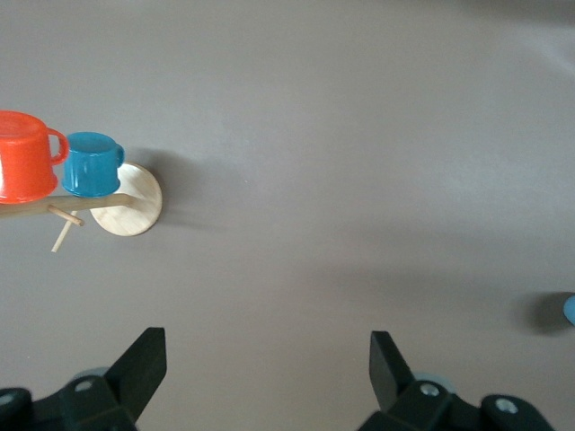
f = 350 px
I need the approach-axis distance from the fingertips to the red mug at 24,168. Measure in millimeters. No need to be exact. 189 millimetres
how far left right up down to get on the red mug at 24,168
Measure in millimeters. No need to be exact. left 255 millimetres; up 97 millimetres
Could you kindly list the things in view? Two mugs, wooden rack, black gripper fingers, blue rounded object
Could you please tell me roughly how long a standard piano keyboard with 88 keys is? About 1.2 metres
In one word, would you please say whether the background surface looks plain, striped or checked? Plain
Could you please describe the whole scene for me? Two mugs, one orange-red and one blue, hang on a wooden rack with a round base at the left, against a plain grey surface. Two black gripper fingers reach in from the bottom, and part of a blue rounded object shows at the right edge.
